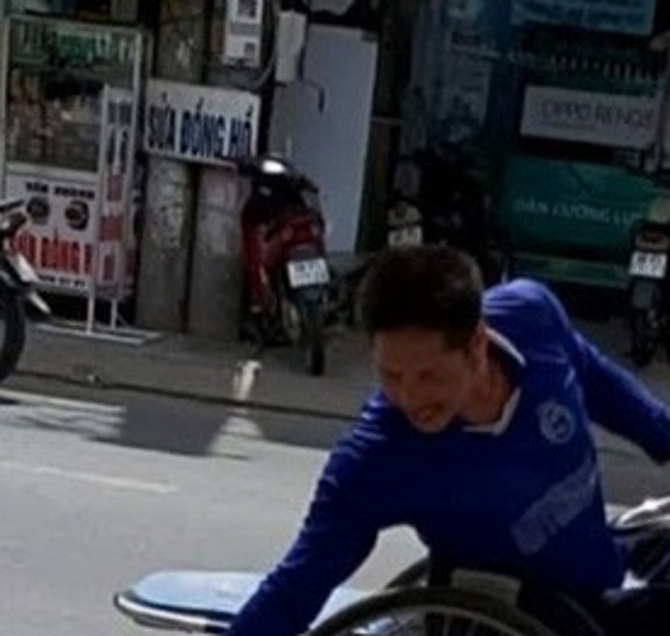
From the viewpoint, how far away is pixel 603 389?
5.28 m

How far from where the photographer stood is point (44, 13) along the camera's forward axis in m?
14.9

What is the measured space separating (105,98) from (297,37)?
4.03ft

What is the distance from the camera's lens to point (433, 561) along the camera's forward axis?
16.5 feet

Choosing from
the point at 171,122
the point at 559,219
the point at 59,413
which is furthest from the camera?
the point at 559,219

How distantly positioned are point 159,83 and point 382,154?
2627mm

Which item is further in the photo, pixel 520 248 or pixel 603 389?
pixel 520 248

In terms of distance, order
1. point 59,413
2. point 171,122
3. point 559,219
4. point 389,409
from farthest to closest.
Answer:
point 559,219
point 171,122
point 59,413
point 389,409

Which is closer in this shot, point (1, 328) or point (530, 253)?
point (1, 328)

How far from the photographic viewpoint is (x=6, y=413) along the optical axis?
11505 millimetres

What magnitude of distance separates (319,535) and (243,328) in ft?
30.4

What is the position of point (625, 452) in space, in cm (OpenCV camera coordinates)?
(151, 70, 1222)

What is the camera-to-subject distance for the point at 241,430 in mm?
11758

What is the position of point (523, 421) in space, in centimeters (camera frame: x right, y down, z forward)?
(39, 21, 487)

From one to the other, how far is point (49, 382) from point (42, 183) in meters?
1.96

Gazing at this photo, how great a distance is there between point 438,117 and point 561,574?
11727mm

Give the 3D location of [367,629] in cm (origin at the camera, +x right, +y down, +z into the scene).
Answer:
(7, 65, 487)

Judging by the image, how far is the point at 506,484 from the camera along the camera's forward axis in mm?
4845

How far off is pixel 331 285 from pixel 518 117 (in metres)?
3.31

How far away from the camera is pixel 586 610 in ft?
16.0

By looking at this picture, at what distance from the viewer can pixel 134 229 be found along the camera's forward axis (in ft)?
46.7

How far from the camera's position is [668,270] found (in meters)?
14.0

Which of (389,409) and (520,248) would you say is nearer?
(389,409)
